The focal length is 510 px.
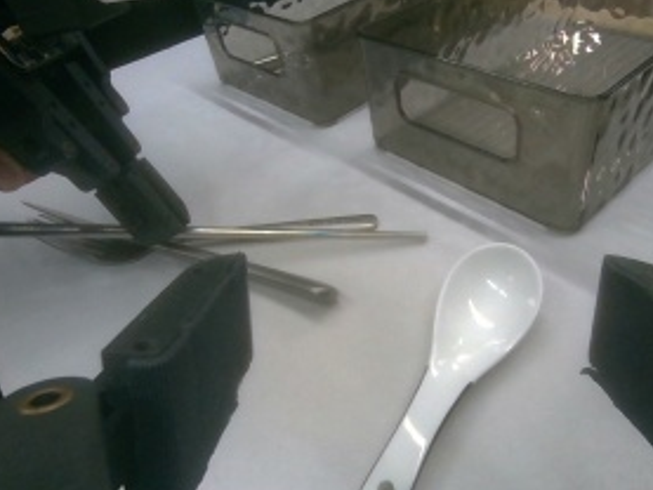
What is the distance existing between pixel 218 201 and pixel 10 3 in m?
0.153

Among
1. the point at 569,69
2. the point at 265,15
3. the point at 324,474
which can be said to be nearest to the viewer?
the point at 324,474

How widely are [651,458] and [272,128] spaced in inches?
12.34

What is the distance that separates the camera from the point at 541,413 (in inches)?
7.37

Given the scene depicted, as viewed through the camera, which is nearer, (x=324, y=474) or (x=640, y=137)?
(x=324, y=474)

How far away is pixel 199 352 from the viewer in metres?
0.075

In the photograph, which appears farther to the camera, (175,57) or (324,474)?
(175,57)

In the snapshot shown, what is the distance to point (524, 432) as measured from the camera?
183mm

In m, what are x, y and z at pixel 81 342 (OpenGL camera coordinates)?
(-0.118, -0.048, -0.260)

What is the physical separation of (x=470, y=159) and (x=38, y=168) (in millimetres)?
206

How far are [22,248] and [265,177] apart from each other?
152 mm

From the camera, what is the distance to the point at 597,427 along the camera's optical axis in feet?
0.586

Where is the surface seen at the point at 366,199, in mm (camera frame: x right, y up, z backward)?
(24, 27, -306)

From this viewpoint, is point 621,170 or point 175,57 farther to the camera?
point 175,57

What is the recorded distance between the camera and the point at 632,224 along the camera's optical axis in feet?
0.818

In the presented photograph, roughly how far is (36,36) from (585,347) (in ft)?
0.823

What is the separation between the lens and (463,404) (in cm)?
19.7

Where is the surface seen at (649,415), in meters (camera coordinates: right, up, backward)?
(0.053, -0.028, -0.079)

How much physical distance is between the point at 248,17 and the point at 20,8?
0.191 metres

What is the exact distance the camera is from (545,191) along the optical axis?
0.244m

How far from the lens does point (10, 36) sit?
0.684ft

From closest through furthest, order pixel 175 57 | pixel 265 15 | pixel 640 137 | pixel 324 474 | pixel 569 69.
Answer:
pixel 324 474 → pixel 640 137 → pixel 265 15 → pixel 569 69 → pixel 175 57

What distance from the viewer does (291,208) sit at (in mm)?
312
